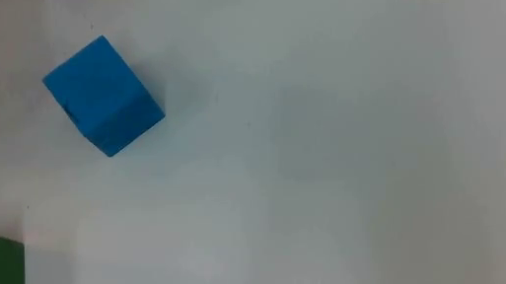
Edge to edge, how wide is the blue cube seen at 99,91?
Side to side, the width of the blue cube seen at 99,91 is about 47 millimetres.
